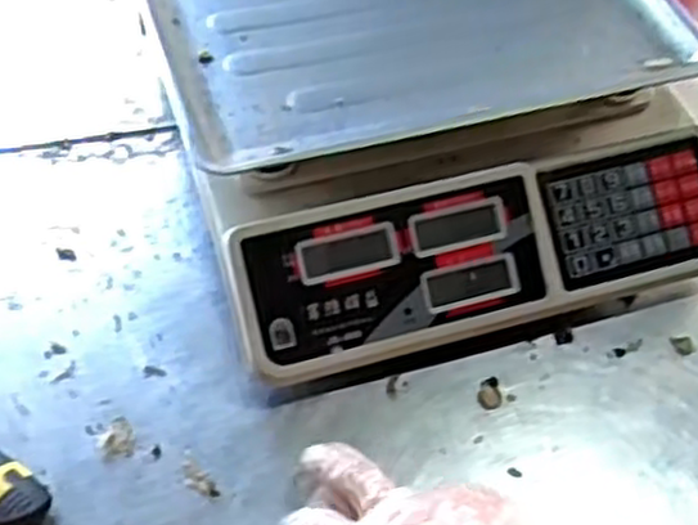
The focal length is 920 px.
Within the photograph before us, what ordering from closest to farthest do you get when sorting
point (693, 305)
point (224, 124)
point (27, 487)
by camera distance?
point (27, 487)
point (224, 124)
point (693, 305)

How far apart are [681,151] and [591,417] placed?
0.607 feet

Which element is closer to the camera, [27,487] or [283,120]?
[27,487]

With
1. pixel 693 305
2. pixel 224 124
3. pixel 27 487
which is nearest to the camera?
pixel 27 487

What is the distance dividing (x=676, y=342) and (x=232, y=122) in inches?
12.37

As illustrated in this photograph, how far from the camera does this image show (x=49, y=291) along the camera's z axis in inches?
23.45

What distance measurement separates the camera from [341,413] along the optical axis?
0.551 meters

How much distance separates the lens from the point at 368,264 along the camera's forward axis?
0.552 m

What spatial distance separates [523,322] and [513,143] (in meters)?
0.113

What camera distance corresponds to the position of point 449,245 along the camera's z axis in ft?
1.852

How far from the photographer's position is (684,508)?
0.527 m

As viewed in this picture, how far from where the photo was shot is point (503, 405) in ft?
1.848

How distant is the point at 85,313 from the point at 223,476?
14.8cm

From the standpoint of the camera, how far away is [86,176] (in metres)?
0.657

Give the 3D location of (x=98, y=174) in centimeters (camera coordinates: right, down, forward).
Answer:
(-18.0, -6.3, 65.8)

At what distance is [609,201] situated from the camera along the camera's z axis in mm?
595

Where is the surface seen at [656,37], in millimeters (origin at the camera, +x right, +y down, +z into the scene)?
(195, -142, 603)

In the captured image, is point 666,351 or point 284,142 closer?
point 284,142

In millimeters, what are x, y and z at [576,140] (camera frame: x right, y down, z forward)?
(143, -76, 594)

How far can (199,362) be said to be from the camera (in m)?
0.568

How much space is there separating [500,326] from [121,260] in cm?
25.2

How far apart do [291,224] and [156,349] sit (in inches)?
4.76
